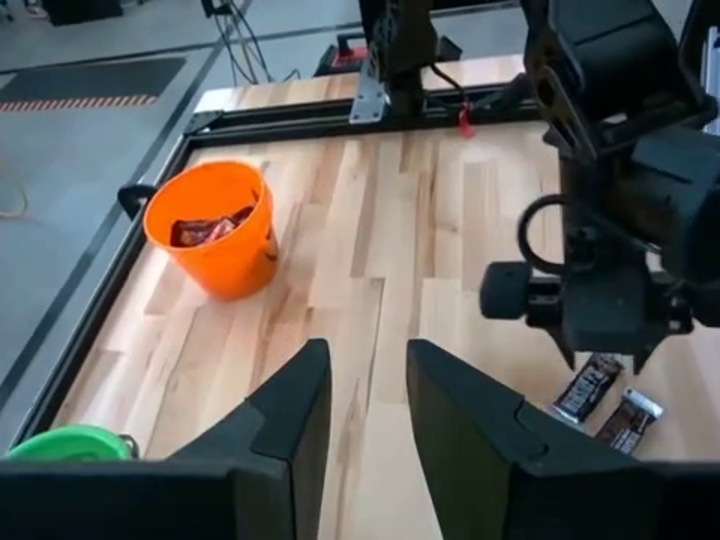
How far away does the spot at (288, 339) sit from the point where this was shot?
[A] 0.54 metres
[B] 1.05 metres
A
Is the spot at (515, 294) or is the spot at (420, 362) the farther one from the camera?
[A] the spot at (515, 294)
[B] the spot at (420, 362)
A
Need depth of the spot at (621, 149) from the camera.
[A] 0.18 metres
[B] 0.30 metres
B
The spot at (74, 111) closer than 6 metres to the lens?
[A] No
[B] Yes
B
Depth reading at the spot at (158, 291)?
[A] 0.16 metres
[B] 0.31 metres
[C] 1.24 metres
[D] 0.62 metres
D
